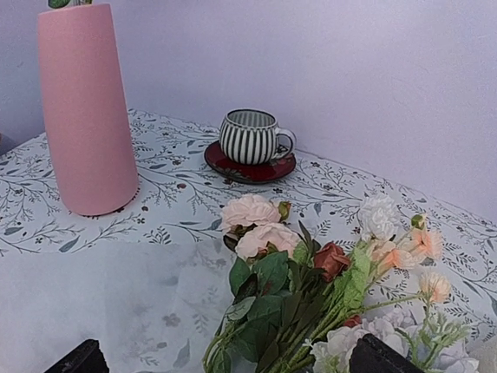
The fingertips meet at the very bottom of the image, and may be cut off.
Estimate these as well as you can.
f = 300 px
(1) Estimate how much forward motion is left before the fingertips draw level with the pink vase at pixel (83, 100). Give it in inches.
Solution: approximately 9.9 inches
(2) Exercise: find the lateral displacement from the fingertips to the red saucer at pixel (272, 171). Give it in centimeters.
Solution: 7.9 centimeters right
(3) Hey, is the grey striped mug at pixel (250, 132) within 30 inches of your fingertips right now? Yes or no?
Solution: yes
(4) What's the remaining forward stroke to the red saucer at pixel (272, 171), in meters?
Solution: approximately 0.395 meters
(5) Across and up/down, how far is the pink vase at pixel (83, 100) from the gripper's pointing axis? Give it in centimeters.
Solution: 15.8 centimeters left, 7.1 centimeters up
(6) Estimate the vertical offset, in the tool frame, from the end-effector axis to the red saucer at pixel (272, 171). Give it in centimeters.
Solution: 6.4 centimeters down
